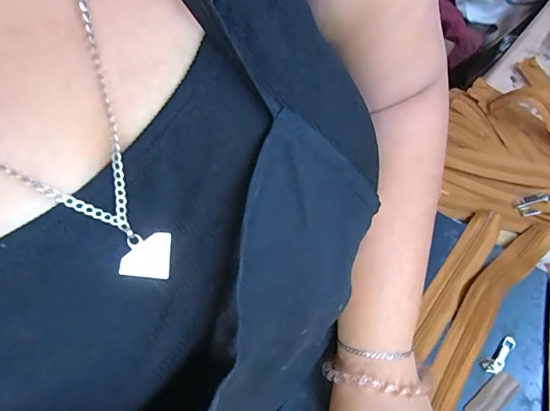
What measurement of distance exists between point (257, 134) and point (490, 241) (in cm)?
30.9

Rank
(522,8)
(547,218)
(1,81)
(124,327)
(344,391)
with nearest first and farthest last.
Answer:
(1,81) → (124,327) → (344,391) → (547,218) → (522,8)

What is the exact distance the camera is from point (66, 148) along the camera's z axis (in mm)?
172

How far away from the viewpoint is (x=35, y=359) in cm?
16.9

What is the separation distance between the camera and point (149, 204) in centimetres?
18.6

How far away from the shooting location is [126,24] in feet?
0.555

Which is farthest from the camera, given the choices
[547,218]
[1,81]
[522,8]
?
[522,8]

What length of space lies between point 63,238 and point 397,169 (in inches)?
8.21

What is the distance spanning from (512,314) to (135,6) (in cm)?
36.6

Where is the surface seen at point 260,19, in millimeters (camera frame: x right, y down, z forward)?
(-5, -76, 181)

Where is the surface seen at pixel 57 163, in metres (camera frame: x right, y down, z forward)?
(-0.081, -0.016, 0.172)

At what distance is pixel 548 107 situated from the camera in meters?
0.444

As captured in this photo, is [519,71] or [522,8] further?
[522,8]

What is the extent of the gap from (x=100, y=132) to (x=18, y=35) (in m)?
0.040

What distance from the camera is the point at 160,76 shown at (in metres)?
0.177

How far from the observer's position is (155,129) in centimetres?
17.9

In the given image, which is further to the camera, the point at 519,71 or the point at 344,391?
the point at 519,71

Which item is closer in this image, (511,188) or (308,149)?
(308,149)

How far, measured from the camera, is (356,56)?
0.785 ft

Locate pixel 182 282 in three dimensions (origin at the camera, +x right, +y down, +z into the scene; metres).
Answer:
(-0.040, 0.034, 0.190)

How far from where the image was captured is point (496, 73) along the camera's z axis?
53.1cm

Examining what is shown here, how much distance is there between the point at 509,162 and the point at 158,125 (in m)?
0.408

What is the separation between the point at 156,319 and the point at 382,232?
0.172 metres
